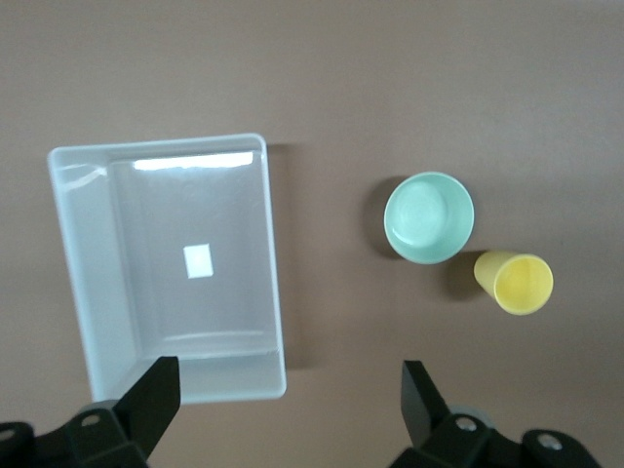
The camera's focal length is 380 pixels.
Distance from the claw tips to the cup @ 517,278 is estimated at 43.0 cm.
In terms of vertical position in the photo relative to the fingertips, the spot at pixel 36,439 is further down.
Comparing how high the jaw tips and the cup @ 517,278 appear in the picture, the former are lower.
